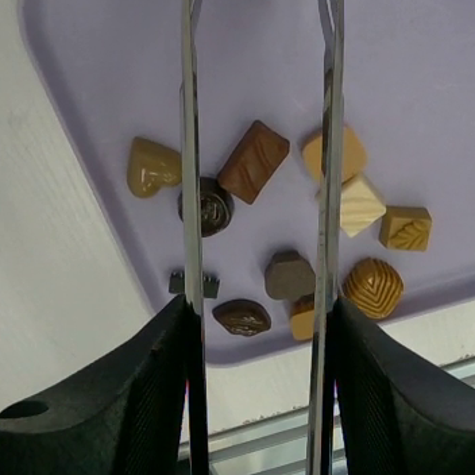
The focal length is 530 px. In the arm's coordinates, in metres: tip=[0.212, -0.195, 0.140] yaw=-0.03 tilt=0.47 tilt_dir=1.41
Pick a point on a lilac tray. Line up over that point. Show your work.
Lilac tray: pixel (452, 2)
Where the gripper would land: (246, 191)
Gap right in the image ≈ 0.094 m
Gap up in the image ≈ 0.084 m
Image right, in the arm's axes = (cos(yaw), sin(yaw)) = (cos(-0.03), sin(-0.03)) = (1.000, -0.030)
Image up, in the arm's axes = (-sin(yaw), cos(yaw)) = (0.030, 1.000)
Move = gap right * image right + gap up * image up = 0.094 * (1.000, -0.030) + 0.084 * (0.030, 1.000) = (0.097, 0.081) m
New position = tip + move = (0.212, -0.195) + (0.097, 0.081) = (0.309, -0.114) m
Length of the move = sqrt(0.097^2 + 0.081^2) = 0.126 m
Lined up already (within 0.02 m)? 0.126 >= 0.02, so no
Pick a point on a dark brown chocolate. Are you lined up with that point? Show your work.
Dark brown chocolate: pixel (261, 150)
Where the gripper would land: (246, 191)
Gap right in the image ≈ 0.007 m
Gap up in the image ≈ 0.020 m
Image right, in the arm's axes = (cos(yaw), sin(yaw)) = (cos(-0.03), sin(-0.03)) = (1.000, -0.030)
Image up, in the arm's axes = (-sin(yaw), cos(yaw)) = (0.030, 1.000)
Move = gap right * image right + gap up * image up = 0.007 * (1.000, -0.030) + 0.020 * (0.030, 1.000) = (0.008, 0.020) m
New position = tip + move = (0.212, -0.195) + (0.008, 0.020) = (0.220, -0.175) m
Length of the move = sqrt(0.008^2 + 0.020^2) = 0.022 m
Lined up (within 0.02 m)? 0.022 >= 0.02, so no
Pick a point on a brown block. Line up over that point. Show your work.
Brown block: pixel (404, 231)
Where the gripper would land: (246, 191)
Gap right in the image ≈ 0.080 m
Gap up in the image ≈ -0.023 m
Image right, in the arm's axes = (cos(yaw), sin(yaw)) = (cos(-0.03), sin(-0.03)) = (1.000, -0.030)
Image up, in the arm's axes = (-sin(yaw), cos(yaw)) = (0.030, 1.000)
Move = gap right * image right + gap up * image up = 0.080 * (1.000, -0.030) + (-0.023) * (0.030, 1.000) = (0.079, -0.025) m
New position = tip + move = (0.212, -0.195) + (0.079, -0.025) = (0.291, -0.220) m
Length of the move = sqrt(0.079^2 + (-0.025)^2) = 0.083 m
Lined up already (within 0.02 m)? 0.083 >= 0.02, so no
